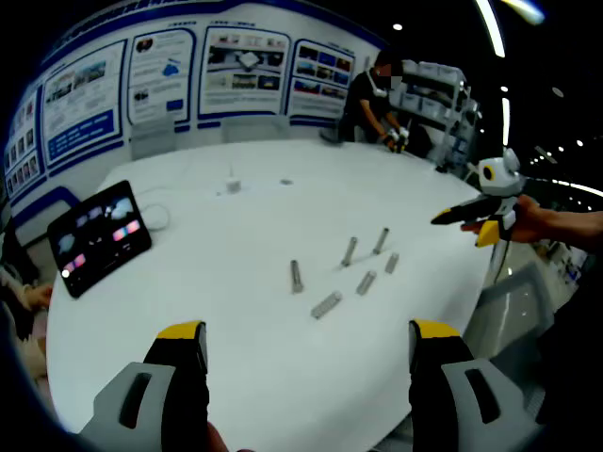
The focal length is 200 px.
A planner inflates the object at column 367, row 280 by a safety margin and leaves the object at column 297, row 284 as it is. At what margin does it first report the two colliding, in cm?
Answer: 8.7
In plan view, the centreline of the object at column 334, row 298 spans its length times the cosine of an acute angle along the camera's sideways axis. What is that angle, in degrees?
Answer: 43
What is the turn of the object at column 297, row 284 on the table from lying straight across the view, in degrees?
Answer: 82
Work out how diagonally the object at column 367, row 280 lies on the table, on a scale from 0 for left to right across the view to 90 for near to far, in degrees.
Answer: 52
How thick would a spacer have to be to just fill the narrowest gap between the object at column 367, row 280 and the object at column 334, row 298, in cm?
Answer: 3.3
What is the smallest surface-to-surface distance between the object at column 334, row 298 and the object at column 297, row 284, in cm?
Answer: 3.7
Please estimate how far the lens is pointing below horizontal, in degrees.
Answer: 35
